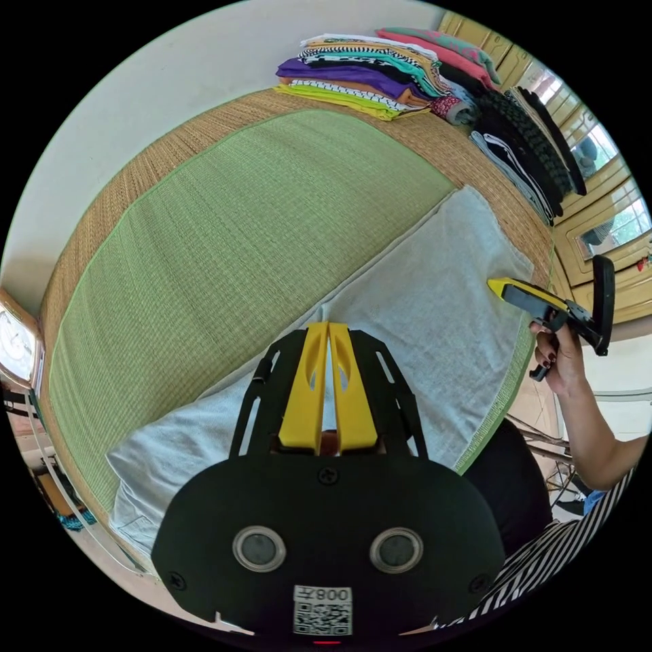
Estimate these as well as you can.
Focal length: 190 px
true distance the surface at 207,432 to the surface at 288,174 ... 49 cm
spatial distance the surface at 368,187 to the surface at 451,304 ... 28 cm
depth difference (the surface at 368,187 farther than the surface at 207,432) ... 10 cm
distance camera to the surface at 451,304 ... 30 cm
